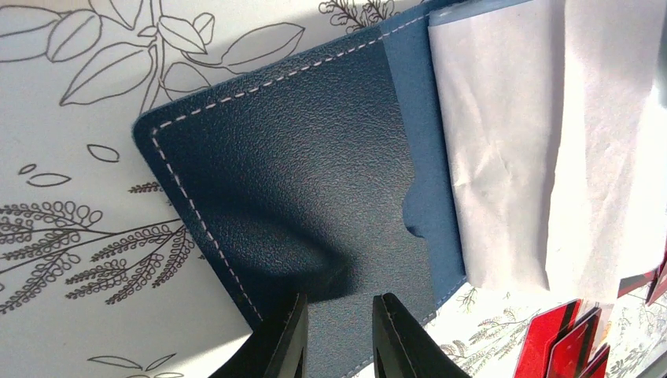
If an ultrasonic sensor beside the lens pinged both, which echo would return first: the white paper slip at 496,38 or the red card at 570,352?
a) the red card b) the white paper slip
Answer: b
Would the white paper slip at 496,38 be on the right or left hand side of a person looking over the camera's shoulder?
a) right b) left
Answer: a
